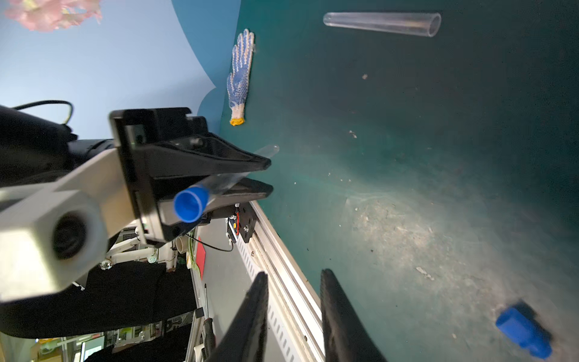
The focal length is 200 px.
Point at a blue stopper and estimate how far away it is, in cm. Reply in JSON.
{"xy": [190, 201], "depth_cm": 11.2}
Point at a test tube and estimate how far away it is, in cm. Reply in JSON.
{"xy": [421, 24], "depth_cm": 18.5}
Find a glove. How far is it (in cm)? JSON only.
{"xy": [238, 80], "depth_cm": 52.7}
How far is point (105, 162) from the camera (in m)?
0.120
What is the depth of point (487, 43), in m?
0.148
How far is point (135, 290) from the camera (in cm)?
100.2
